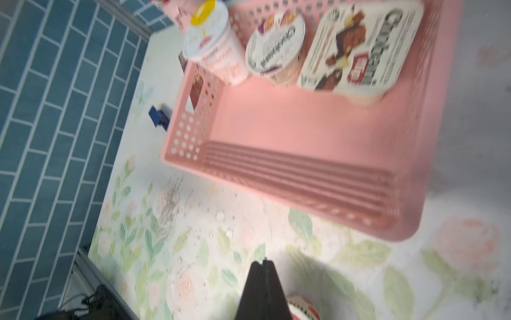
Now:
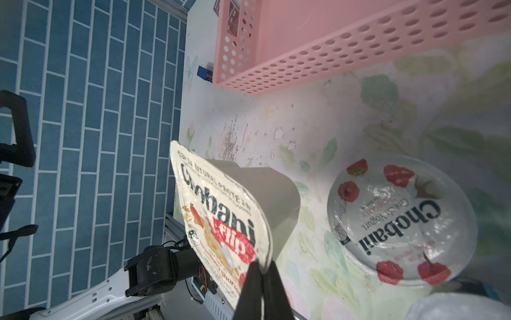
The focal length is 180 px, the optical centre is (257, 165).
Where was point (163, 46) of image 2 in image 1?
[114, 60]
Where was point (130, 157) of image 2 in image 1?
[40, 179]
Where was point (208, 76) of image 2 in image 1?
[161, 121]
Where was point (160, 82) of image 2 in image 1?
[102, 97]
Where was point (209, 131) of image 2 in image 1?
[151, 177]
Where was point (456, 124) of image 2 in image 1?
[341, 272]
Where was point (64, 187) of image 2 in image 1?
out of view
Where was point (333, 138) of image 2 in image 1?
[263, 242]
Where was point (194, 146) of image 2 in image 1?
[131, 184]
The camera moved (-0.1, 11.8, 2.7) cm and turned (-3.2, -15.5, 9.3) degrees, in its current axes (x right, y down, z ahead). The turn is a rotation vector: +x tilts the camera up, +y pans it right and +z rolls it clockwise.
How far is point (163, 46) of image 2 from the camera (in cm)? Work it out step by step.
In image 1: (114, 60)
Lens distortion: small, but non-square pixels can throw off triangulation
Depth by eye: about 67.1 cm
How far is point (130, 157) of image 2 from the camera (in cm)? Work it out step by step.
In image 1: (40, 179)
Lens distortion: small
With the camera's turn undone = (40, 179) rotated by (3.2, 15.5, -9.3) degrees = (135, 191)
Disparity in y = 191 - 157 = 34 px
Pixels from centre = 191 - 165 = 26 px
Depth = (focal length * move down - pixels from centre * move ahead) / disparity = (180 * 11.8 - 26 * 2.7) / 34 = (2124 - 70.2) / 34 = 2053.8 / 34 = 60.4 cm
